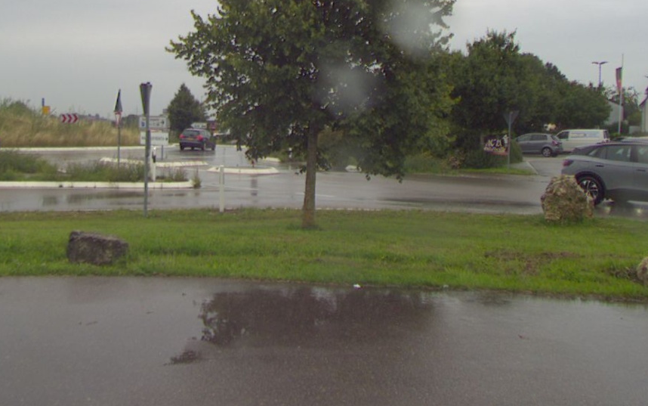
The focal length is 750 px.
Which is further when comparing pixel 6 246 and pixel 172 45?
pixel 172 45

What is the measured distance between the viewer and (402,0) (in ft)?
40.8

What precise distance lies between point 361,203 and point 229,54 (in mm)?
8949

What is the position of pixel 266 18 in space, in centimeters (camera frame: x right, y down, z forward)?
(-87, -272, 1135)

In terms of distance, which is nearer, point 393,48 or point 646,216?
point 393,48

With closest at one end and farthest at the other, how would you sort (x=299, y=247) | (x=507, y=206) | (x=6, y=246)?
(x=6, y=246)
(x=299, y=247)
(x=507, y=206)

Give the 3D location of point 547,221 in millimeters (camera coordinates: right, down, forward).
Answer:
(4400, 301, 16056)

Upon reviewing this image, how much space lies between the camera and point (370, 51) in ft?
39.3

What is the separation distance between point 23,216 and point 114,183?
743cm

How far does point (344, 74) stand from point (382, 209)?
20.3 feet

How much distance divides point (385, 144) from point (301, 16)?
3687 mm

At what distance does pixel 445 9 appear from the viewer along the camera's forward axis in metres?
13.4

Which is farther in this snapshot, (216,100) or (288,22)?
(216,100)

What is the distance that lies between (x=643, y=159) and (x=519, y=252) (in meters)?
11.9

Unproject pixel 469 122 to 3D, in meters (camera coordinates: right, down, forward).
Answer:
(7.01, -3.84, 38.22)

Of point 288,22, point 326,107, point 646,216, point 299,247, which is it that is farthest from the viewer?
point 646,216

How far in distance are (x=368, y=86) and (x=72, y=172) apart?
1491 cm

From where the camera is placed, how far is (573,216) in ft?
52.4

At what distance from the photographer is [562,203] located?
15930mm

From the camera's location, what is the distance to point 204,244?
848 centimetres

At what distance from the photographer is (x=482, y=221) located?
16.0 m

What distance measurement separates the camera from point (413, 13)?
38.2 ft

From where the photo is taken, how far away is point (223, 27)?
11741 millimetres
